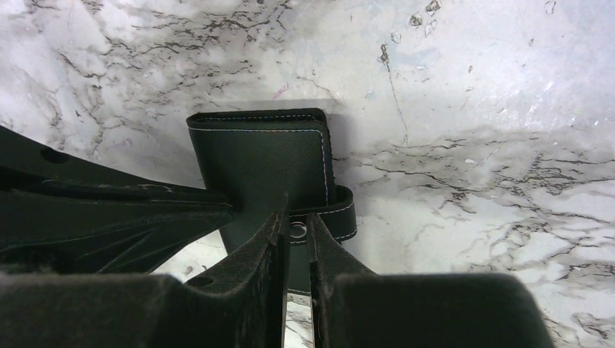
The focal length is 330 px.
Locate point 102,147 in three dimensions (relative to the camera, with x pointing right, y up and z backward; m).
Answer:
(-0.136, 0.018, -0.214)

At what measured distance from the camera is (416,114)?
138mm

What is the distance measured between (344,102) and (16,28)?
196 mm

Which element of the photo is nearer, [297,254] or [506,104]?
[506,104]

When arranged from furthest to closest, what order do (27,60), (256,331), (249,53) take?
(27,60) → (249,53) → (256,331)

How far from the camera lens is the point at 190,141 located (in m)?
0.19

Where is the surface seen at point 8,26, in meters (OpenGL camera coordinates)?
(-0.174, 0.086, -0.189)

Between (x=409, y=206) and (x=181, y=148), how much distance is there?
5.19 inches

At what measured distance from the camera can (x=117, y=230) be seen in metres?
0.14

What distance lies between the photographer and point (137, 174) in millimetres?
215

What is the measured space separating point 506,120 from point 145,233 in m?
0.16

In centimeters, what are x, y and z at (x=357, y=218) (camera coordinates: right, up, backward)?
(2.7, -2.4, -17.4)

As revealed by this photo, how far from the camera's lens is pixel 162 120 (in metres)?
0.18

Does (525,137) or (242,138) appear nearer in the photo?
(525,137)

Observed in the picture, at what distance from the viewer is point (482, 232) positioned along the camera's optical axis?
154 millimetres

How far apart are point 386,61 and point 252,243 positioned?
8.9 cm

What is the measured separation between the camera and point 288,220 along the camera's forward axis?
0.15m

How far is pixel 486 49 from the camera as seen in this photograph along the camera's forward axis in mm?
118

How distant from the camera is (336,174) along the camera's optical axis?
165mm

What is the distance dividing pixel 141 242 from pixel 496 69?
0.556 ft

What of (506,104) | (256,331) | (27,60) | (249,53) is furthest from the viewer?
(27,60)

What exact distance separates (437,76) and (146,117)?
0.16m

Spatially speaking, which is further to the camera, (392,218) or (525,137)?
(392,218)
